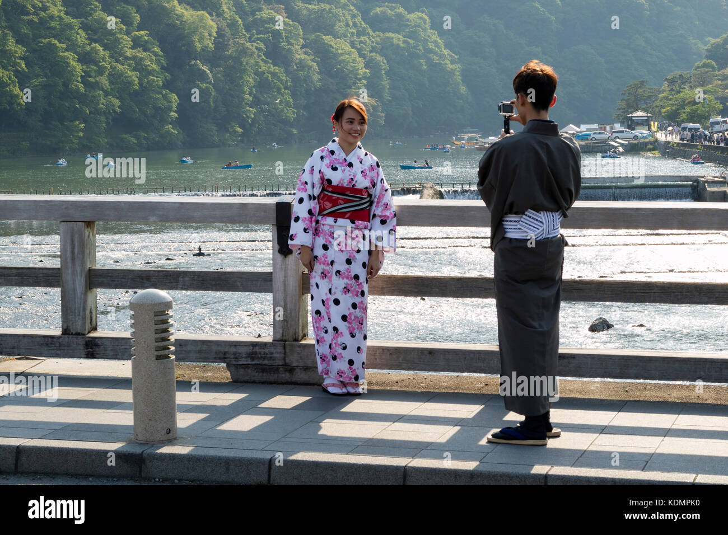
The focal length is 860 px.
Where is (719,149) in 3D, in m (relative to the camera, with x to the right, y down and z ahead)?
(26.97, -8.95, 64.94)

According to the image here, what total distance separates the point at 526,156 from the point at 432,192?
3789 cm

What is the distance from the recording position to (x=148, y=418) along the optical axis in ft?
12.5

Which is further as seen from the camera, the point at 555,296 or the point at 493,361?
the point at 493,361

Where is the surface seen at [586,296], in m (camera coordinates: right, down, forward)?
(1.17, 0.15, 4.50)

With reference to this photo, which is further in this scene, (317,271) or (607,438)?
(317,271)

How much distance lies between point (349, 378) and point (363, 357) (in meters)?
0.14

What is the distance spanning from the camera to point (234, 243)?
27.1 metres

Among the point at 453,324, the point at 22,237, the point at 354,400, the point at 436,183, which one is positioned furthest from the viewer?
the point at 436,183

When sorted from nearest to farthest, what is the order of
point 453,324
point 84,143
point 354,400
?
point 354,400
point 453,324
point 84,143

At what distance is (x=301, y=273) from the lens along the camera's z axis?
488cm

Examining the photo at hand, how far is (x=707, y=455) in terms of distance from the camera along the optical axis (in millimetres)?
3594

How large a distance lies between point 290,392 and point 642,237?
26.0 m

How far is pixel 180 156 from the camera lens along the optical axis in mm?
73188

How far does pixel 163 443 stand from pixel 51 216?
6.19 feet

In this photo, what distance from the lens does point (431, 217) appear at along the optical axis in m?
4.68

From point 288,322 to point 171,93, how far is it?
7533 cm

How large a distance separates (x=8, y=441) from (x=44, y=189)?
45.1 metres

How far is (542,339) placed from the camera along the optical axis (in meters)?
3.77

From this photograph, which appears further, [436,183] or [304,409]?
[436,183]

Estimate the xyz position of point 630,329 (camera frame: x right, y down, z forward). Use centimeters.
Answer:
(501, 116, 1609)

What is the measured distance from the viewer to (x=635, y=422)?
13.5ft

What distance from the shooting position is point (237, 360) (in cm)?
499
